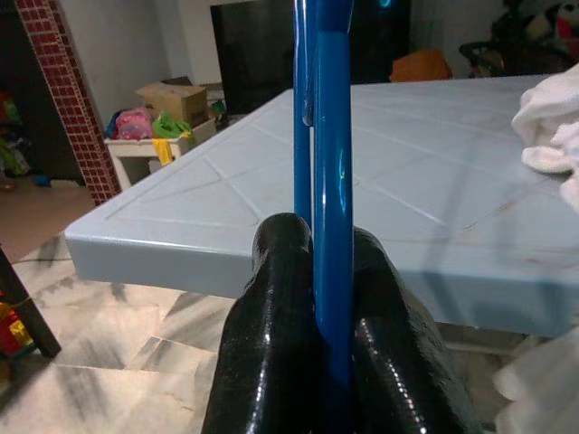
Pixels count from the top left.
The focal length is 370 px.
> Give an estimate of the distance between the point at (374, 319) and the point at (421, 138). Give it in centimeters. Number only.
45.5
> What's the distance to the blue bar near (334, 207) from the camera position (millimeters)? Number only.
63
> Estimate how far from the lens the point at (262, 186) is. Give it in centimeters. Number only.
37.7
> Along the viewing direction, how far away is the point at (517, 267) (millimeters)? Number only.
227
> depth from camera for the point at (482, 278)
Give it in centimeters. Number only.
22.6
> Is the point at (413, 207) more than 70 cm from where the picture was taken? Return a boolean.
False
